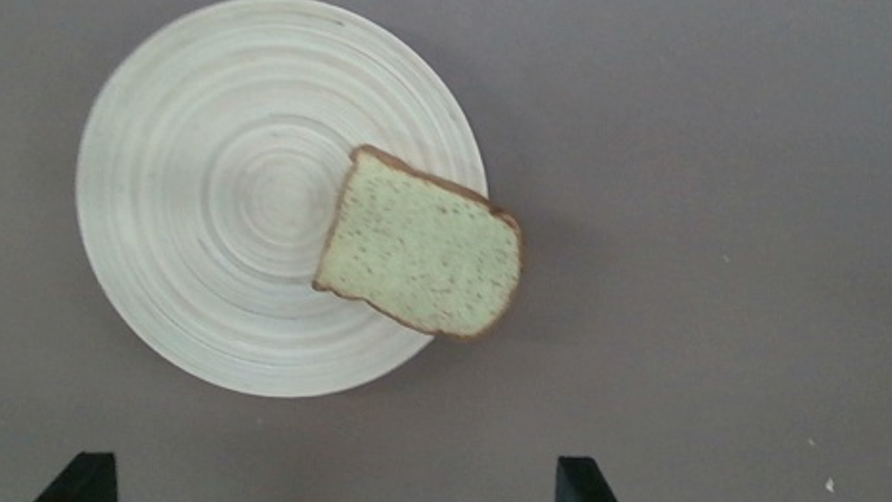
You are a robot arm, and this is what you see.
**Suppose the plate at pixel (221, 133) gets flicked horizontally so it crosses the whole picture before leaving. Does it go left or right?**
right

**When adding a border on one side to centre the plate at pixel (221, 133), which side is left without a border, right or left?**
right

